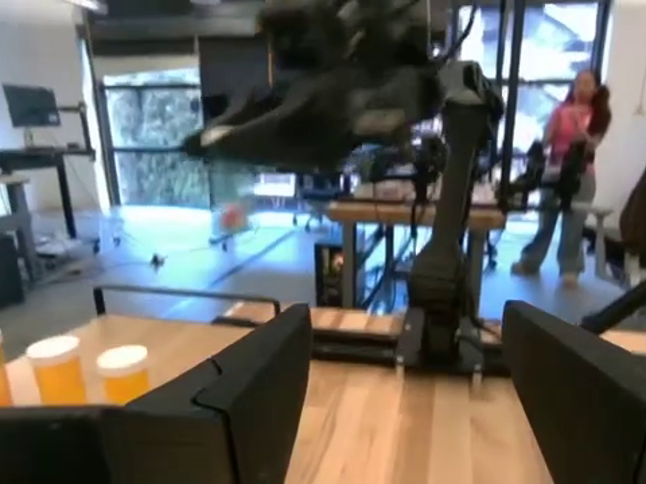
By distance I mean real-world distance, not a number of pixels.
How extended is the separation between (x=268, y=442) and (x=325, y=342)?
63.3 cm

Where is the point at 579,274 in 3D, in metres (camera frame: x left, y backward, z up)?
(-1.881, -3.009, -0.242)

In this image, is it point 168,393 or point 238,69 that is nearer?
point 168,393

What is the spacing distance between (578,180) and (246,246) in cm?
300.4

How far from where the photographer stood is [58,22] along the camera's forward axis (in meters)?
4.32

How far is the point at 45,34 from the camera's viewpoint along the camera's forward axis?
4200mm

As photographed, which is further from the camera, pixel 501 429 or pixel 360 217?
pixel 360 217

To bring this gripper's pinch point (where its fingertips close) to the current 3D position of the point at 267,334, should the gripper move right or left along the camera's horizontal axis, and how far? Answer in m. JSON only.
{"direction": "left", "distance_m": 0.032}

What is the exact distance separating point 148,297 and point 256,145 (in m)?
3.04

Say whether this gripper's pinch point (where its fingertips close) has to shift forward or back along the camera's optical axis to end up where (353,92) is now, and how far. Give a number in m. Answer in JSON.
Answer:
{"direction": "forward", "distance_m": 0.170}

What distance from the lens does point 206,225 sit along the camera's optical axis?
16.325 ft

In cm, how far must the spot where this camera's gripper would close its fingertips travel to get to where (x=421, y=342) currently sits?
56.3

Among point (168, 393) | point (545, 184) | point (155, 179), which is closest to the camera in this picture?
point (168, 393)

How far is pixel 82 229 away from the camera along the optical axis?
13.932 feet

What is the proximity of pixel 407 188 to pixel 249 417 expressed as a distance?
190.5cm

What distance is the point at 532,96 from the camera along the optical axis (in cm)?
359.5

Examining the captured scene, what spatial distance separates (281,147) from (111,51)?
17.597 ft

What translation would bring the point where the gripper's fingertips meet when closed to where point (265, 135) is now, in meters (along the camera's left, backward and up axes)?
(0.054, -0.153, 0.083)

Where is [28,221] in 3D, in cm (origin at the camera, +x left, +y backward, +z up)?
(214.4, -340.7, 15.2)

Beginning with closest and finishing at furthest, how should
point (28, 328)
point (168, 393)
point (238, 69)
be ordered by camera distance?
point (168, 393)
point (28, 328)
point (238, 69)

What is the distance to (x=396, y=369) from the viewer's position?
61.5cm

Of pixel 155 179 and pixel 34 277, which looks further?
pixel 155 179

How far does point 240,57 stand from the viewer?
445.0 centimetres

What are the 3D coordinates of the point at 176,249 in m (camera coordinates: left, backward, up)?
(1.323, -4.144, -0.070)

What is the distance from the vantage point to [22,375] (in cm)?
36.9

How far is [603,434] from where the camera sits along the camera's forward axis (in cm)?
6.3

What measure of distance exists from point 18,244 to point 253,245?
176.9cm
